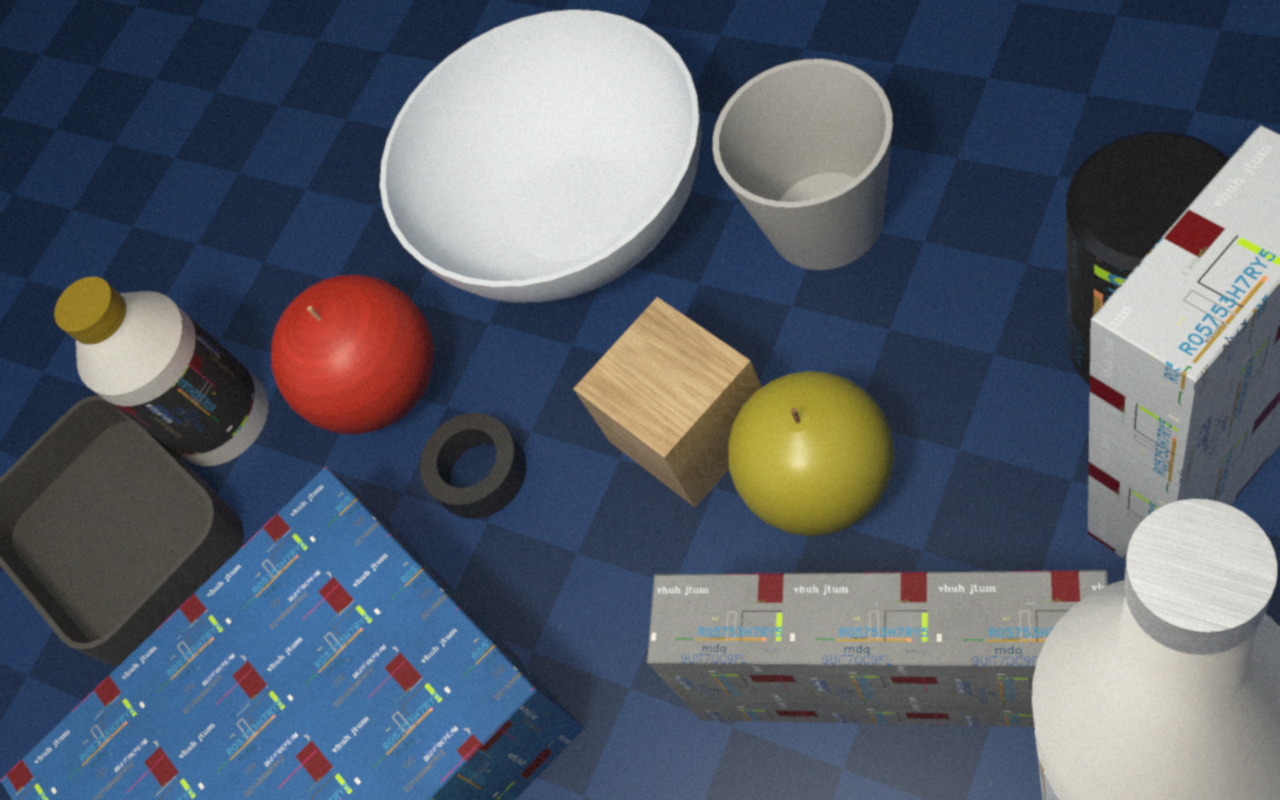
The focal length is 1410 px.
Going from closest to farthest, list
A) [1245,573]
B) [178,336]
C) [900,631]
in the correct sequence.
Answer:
[1245,573], [900,631], [178,336]

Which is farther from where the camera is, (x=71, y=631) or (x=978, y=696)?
(x=71, y=631)

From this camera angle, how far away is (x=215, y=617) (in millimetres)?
639

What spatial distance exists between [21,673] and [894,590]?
0.47 metres

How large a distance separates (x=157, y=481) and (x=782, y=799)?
15.03 inches

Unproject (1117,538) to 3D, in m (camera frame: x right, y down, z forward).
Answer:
(0.201, 0.058, 0.593)

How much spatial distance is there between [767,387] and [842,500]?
0.06 m

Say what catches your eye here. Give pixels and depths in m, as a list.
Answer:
- box (860, 644): 0.527 m

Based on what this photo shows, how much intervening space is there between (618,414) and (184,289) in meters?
0.32

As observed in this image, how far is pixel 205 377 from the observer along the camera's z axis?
2.341 feet

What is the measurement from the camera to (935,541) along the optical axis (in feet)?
2.08

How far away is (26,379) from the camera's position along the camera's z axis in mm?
826

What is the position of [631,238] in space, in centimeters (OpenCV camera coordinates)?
(-0.4, -7.7, 67.4)

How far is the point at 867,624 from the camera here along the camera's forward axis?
53.0 centimetres

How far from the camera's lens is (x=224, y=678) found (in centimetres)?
62.4

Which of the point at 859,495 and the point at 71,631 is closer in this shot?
the point at 859,495

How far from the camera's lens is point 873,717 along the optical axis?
59.4 cm

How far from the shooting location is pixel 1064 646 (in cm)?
39.7
